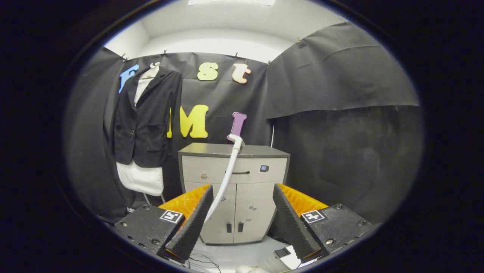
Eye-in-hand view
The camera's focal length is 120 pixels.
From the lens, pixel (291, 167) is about 83.9 cm away.
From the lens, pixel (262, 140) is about 112.8 cm away.
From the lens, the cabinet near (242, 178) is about 53.3 cm away.
